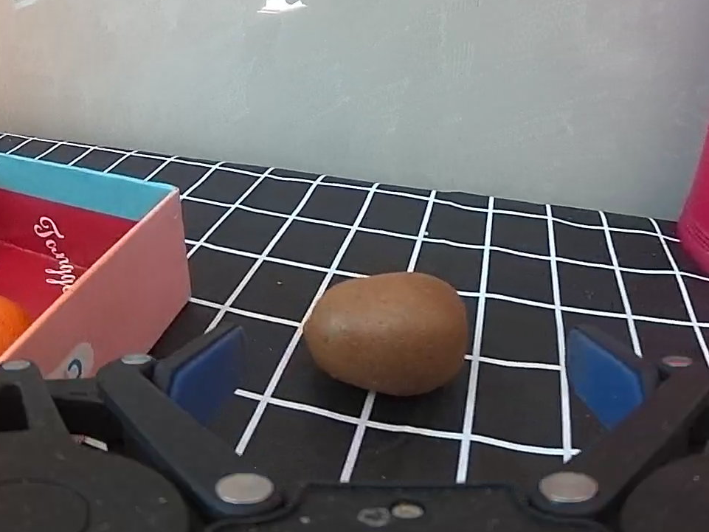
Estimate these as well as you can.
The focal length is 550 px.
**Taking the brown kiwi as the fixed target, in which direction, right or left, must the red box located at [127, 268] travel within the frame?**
right

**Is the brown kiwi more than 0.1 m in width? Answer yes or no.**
No.

